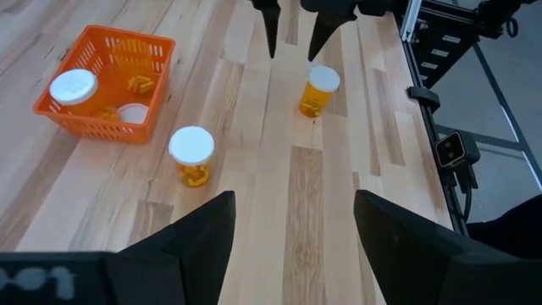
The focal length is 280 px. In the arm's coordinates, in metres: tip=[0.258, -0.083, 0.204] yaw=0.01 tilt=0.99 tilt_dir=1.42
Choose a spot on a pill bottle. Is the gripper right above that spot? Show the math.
Pill bottle: at (190, 142)
Going straight down, the gripper lands at: (234, 291)
Gap right in the image ≈ -0.064 m
Gap up in the image ≈ 0.126 m
Image right, in the arm's axes = (cos(yaw), sin(yaw)) = (cos(0.01), sin(0.01)) = (1.000, 0.010)
Image up, in the arm's axes = (-sin(yaw), cos(yaw)) = (-0.010, 1.000)
Move = gap right * image right + gap up * image up = -0.064 * (1.000, 0.010) + 0.126 * (-0.010, 1.000) = (-0.065, 0.125) m
Target = tip + move = (0.258, -0.083) + (-0.065, 0.125) = (0.193, 0.042) m
Length of the move = sqrt((-0.065)^2 + 0.125^2) = 0.141 m
Lined up (within 0.02 m)? 0.141 >= 0.02, so no
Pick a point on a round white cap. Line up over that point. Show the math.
Round white cap: at (324, 79)
Going straight down, the gripper lands at: (234, 291)
Gap right in the image ≈ 0.094 m
Gap up in the image ≈ 0.255 m
Image right, in the arm's axes = (cos(yaw), sin(yaw)) = (cos(0.01), sin(0.01)) = (1.000, 0.010)
Image up, in the arm's axes = (-sin(yaw), cos(yaw)) = (-0.010, 1.000)
Move = gap right * image right + gap up * image up = 0.094 * (1.000, 0.010) + 0.255 * (-0.010, 1.000) = (0.091, 0.256) m
Target = tip + move = (0.258, -0.083) + (0.091, 0.256) = (0.349, 0.173) m
Length of the move = sqrt(0.091^2 + 0.256^2) = 0.272 m
Already lined up (within 0.02 m)? 0.272 >= 0.02, so no
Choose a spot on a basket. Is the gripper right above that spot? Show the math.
Basket: at (89, 56)
Going straight down, the gripper lands at: (234, 291)
Gap right in the image ≈ -0.215 m
Gap up in the image ≈ 0.260 m
Image right, in the arm's axes = (cos(yaw), sin(yaw)) = (cos(0.01), sin(0.01)) = (1.000, 0.010)
Image up, in the arm's axes = (-sin(yaw), cos(yaw)) = (-0.010, 1.000)
Move = gap right * image right + gap up * image up = -0.215 * (1.000, 0.010) + 0.260 * (-0.010, 1.000) = (-0.218, 0.258) m
Target = tip + move = (0.258, -0.083) + (-0.218, 0.258) = (0.040, 0.175) m
Length of the move = sqrt((-0.218)^2 + 0.258^2) = 0.338 m
Lined up (within 0.02 m)? 0.338 >= 0.02, so no
